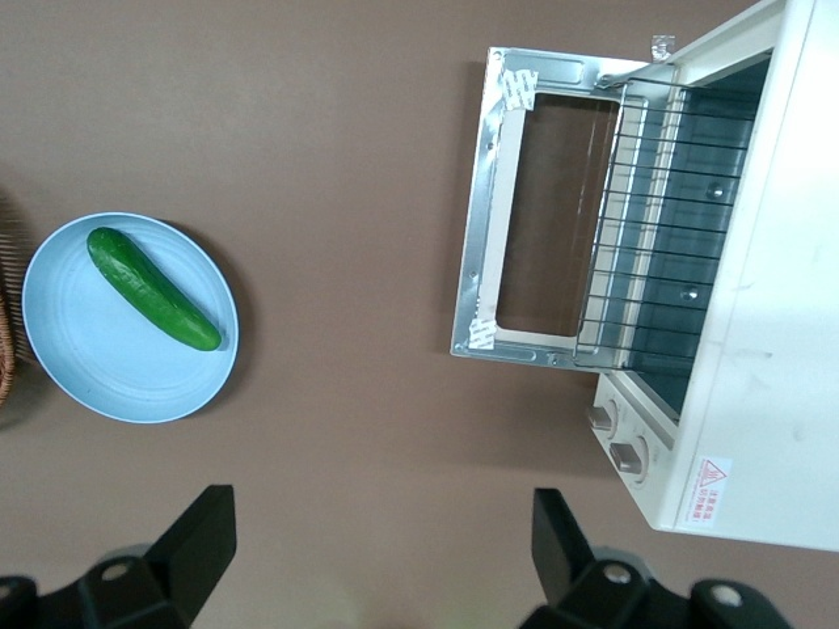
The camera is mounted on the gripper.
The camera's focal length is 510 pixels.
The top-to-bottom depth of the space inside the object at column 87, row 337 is 2.3 centimeters.
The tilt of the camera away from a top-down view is 14 degrees.
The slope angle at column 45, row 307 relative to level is 30 degrees.
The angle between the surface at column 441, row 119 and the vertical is 90 degrees.
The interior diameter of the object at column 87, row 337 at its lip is 21.1 centimeters.
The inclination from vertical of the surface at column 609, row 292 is 72 degrees.
